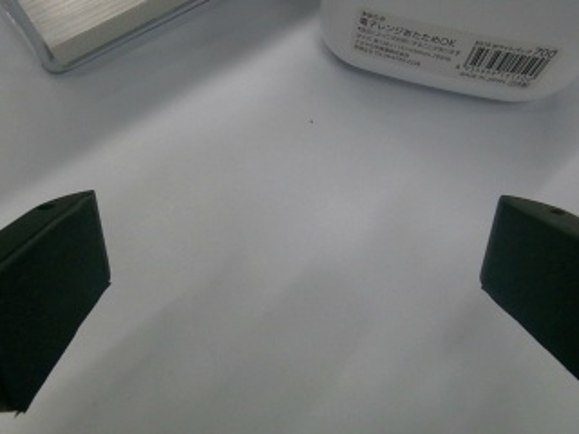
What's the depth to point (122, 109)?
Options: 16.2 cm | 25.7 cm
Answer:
16.2 cm
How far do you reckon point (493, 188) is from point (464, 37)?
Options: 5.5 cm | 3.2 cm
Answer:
5.5 cm
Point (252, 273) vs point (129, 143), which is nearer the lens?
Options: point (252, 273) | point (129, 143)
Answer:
point (252, 273)
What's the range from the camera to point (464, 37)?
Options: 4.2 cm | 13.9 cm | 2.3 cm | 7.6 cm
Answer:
13.9 cm
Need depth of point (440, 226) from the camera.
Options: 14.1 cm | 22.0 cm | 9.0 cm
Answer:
14.1 cm
